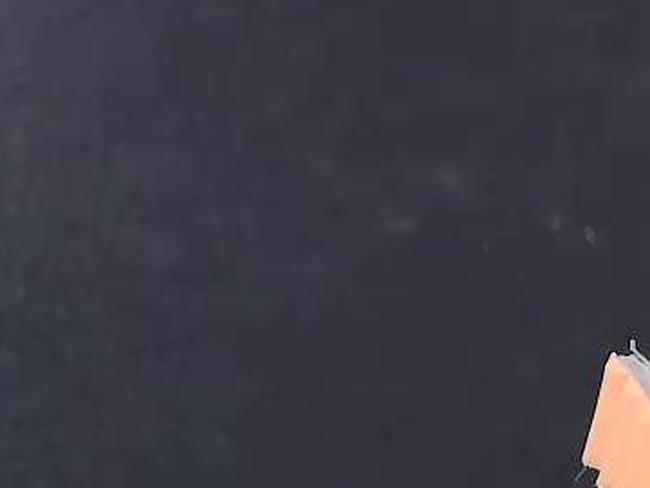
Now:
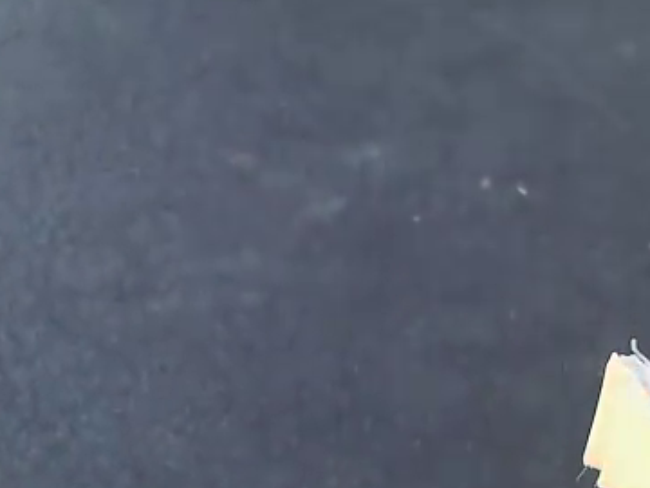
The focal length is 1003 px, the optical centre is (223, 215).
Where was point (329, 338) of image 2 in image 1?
[381, 354]
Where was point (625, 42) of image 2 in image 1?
out of view
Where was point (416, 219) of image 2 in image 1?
[481, 247]
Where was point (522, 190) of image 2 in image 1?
[590, 232]
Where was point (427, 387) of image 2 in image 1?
[469, 415]
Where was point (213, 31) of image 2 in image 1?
[305, 30]
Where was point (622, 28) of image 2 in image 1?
out of view
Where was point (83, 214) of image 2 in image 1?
[154, 194]
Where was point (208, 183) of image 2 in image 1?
[282, 181]
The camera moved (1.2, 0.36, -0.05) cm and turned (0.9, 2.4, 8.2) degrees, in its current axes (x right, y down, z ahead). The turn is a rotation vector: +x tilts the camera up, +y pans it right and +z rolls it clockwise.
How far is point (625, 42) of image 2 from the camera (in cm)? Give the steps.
In image 1: out of view, so can't triangulate
Estimated depth: about 45.2 cm
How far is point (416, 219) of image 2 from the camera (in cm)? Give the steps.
In image 1: (481, 247)
Lens distortion: too large to triangulate
Estimated depth: about 40.8 cm
